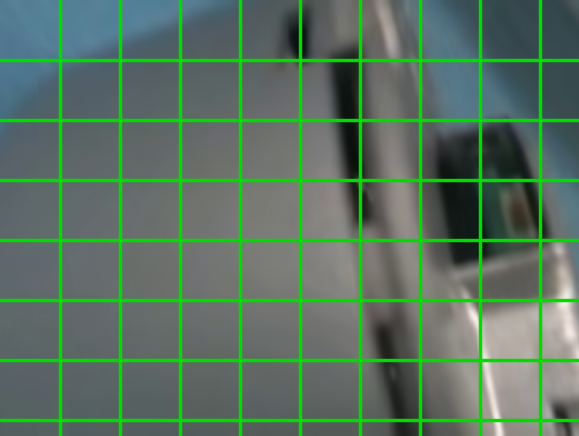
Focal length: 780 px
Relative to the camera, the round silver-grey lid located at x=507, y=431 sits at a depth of two inches.
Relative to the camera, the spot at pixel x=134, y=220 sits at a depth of three inches.
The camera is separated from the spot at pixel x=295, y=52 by three inches.
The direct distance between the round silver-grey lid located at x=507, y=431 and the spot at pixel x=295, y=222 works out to one inch.
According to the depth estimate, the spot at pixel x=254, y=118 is three inches from the camera.
